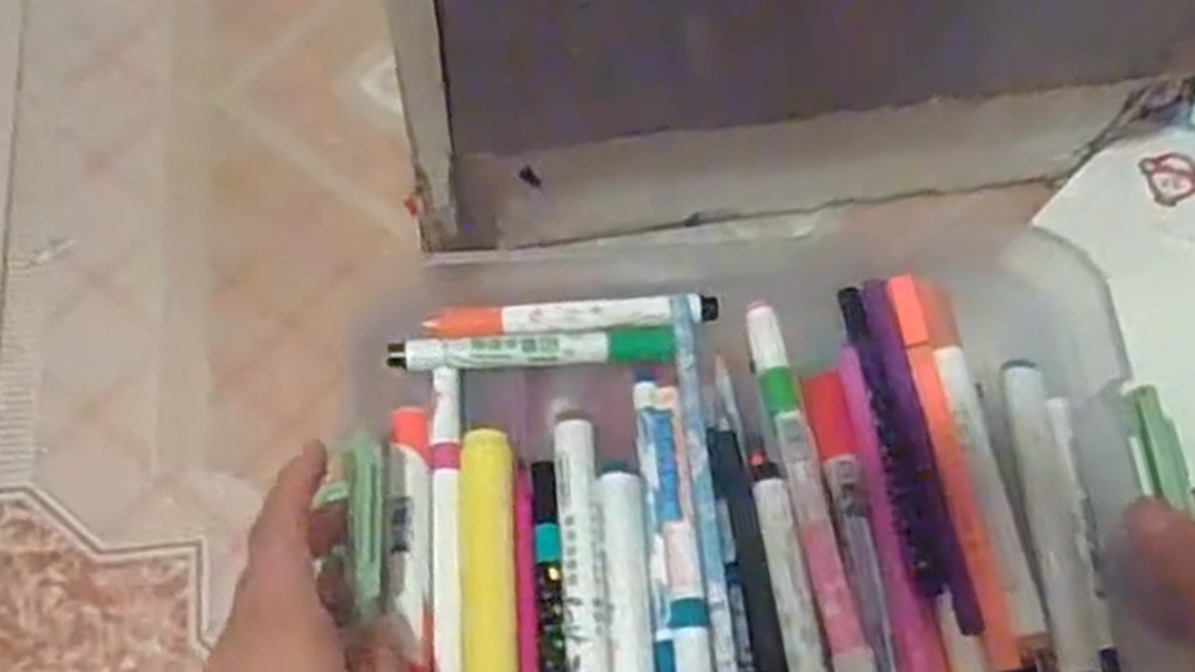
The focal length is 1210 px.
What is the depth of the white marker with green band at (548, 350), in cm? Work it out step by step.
Edge pixels: (387, 354), (674, 343)
Actual size ≈ 11.0 cm
Size in pixels = √((674 − 387)² + (354 − 343)²) = 287 px
Depth = focal length × actual size / size in pixels = 1210 × 11.0 / 287 = 46.4 cm
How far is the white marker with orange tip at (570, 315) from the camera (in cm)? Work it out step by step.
Edge pixels: (423, 326), (719, 306)
Actual size ≈ 11.5 cm
Size in pixels = √((719 − 423)² + (326 − 306)²) = 297 px
Depth = focal length × actual size / size in pixels = 1210 × 11.5 / 297 = 46.9 cm
